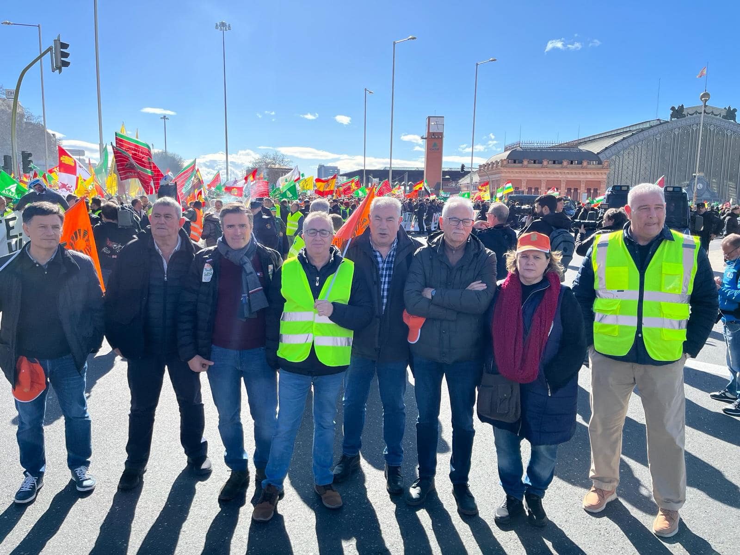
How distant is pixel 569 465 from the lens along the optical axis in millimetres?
3832

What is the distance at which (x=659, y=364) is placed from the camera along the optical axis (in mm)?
3070

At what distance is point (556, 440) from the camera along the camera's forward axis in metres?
3.05

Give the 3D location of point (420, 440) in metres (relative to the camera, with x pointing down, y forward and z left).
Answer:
(1.11, 3.38, -0.35)

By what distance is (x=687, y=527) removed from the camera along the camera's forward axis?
3.06m

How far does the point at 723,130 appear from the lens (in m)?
72.0

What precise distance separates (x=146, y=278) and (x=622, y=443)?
398 centimetres

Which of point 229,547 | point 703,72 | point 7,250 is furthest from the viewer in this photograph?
point 703,72

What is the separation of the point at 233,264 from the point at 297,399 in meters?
0.99

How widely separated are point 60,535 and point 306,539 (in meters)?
1.46

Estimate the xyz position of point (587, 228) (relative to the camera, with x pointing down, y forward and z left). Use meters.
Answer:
(-1.17, 11.75, -5.15)

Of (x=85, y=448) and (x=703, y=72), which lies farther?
(x=703, y=72)

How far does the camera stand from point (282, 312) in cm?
327

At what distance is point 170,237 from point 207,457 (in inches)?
67.9

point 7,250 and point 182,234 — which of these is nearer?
point 182,234

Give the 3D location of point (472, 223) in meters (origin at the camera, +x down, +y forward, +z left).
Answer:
(-0.36, 3.30, -0.69)

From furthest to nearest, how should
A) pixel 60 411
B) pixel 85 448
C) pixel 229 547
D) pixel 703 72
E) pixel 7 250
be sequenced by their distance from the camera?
pixel 703 72 → pixel 7 250 → pixel 60 411 → pixel 85 448 → pixel 229 547

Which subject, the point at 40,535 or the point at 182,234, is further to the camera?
the point at 182,234

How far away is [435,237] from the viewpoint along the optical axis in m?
3.48

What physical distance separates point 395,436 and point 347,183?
877 inches

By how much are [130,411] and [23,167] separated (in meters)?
28.1

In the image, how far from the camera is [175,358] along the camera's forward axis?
11.6ft

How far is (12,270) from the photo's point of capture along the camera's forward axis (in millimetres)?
3215
